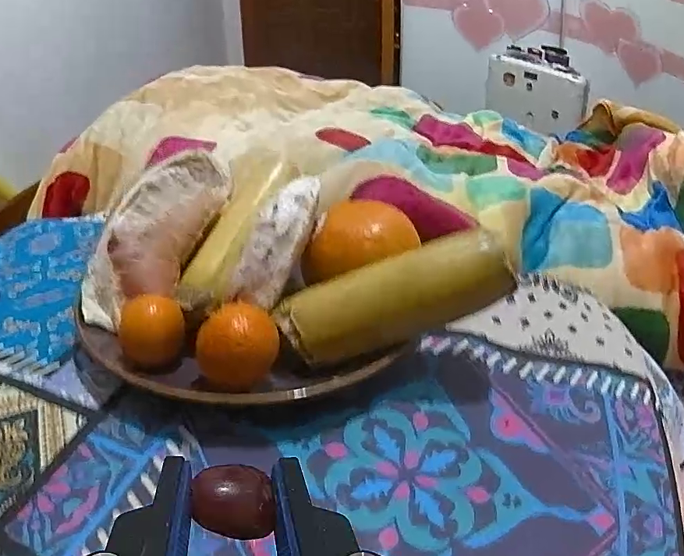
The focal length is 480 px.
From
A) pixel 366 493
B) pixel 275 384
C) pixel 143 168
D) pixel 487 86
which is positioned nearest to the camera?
pixel 366 493

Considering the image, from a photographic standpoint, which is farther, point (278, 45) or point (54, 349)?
point (278, 45)

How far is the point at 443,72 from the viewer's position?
6.251ft

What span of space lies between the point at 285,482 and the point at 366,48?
8.858ft

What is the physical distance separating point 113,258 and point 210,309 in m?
0.06

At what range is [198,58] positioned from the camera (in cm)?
234.6

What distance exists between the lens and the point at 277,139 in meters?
0.63

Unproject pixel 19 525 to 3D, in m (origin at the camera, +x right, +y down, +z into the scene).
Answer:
(-0.118, 0.092, 0.133)

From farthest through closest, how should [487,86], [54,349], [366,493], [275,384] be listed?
1. [487,86]
2. [54,349]
3. [275,384]
4. [366,493]

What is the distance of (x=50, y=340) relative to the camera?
23.8cm

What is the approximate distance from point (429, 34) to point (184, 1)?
3.983 feet

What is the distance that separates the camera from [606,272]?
0.48 metres

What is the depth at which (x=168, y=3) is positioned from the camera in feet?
6.44

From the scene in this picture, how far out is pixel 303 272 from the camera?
0.25m

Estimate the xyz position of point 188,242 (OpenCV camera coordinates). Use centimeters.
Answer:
(-8.0, -2.0, 24.6)

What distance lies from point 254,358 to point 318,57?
8.847ft

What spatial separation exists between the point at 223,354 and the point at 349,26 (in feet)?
8.72

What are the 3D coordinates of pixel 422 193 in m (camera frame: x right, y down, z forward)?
(0.084, -0.088, 0.489)

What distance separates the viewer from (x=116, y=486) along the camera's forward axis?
0.523ft

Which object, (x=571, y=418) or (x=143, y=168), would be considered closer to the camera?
(x=571, y=418)

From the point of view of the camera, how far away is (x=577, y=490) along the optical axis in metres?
0.18

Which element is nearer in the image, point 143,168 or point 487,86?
point 143,168

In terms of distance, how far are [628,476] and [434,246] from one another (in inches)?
5.61
